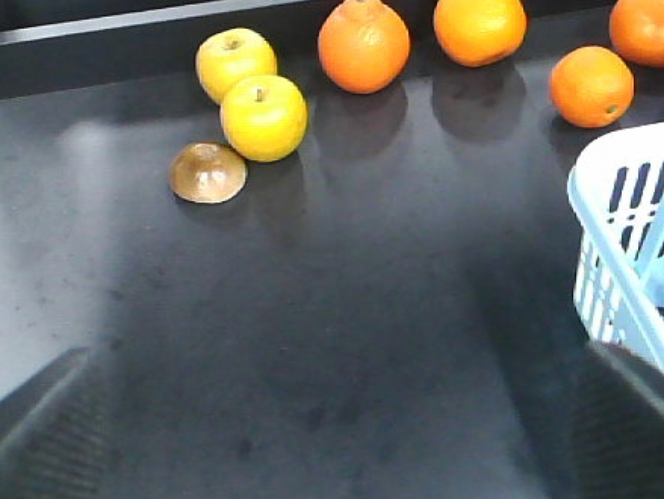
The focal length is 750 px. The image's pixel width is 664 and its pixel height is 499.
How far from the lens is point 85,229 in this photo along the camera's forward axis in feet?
2.228

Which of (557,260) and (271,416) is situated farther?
(557,260)

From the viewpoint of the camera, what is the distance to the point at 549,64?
0.776 m

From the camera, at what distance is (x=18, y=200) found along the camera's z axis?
0.707 metres

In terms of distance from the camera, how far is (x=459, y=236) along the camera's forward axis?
0.643 meters

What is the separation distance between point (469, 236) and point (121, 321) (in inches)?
11.74

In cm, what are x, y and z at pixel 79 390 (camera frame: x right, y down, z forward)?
(-3.7, 2.1, 11.1)

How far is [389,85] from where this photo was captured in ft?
2.540

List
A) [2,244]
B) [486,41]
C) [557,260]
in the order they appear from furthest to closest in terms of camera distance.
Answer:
[486,41]
[2,244]
[557,260]

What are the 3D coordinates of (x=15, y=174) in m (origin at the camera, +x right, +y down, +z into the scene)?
(-0.306, -0.073, 0.730)

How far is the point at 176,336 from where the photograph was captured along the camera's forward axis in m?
0.600

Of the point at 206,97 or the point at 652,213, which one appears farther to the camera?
the point at 206,97

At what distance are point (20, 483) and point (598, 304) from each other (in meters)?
0.486

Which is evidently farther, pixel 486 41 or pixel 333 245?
pixel 486 41

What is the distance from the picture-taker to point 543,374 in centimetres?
55.7

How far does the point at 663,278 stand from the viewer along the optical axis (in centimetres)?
57.6

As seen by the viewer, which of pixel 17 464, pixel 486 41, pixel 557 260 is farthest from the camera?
pixel 486 41

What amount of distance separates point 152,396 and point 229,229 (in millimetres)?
167

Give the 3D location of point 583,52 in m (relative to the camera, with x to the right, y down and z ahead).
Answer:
(0.232, -0.182, 0.681)

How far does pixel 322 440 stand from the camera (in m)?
0.538

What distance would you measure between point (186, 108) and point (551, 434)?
0.480m

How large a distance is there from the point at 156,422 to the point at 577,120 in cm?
45.3

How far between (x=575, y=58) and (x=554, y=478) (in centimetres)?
37.8
